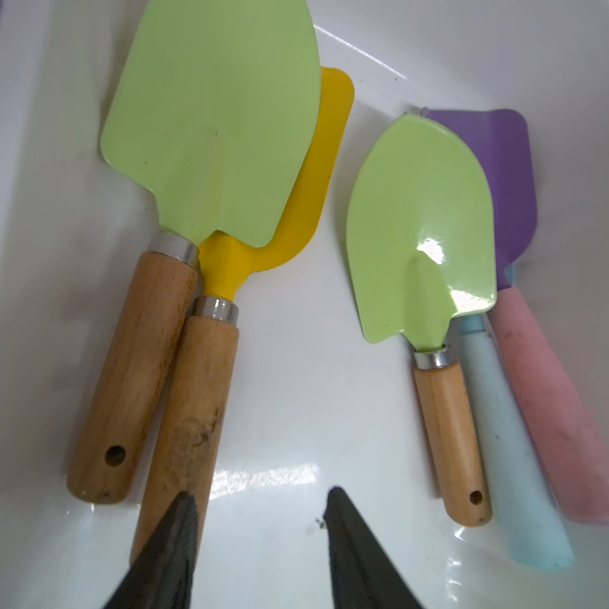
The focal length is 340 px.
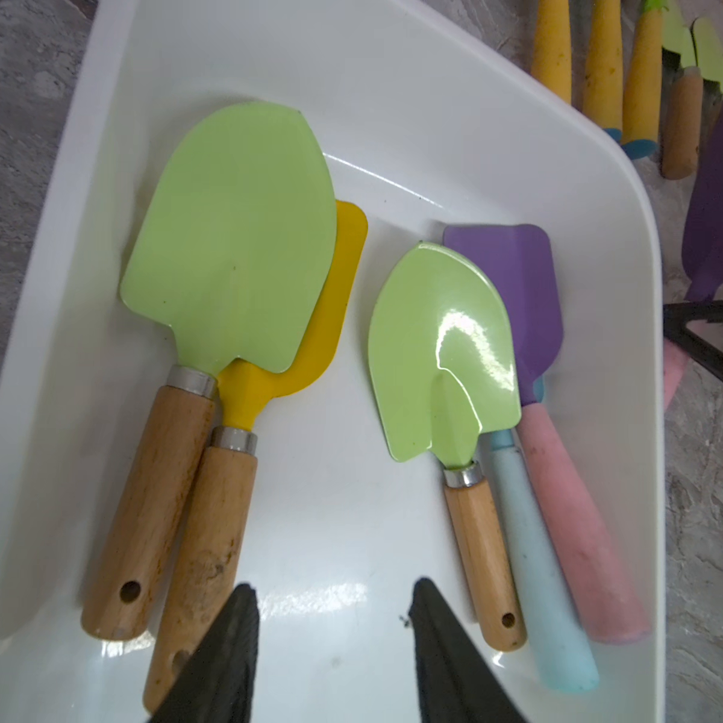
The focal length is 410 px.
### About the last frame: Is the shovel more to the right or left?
left

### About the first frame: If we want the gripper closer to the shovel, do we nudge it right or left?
right

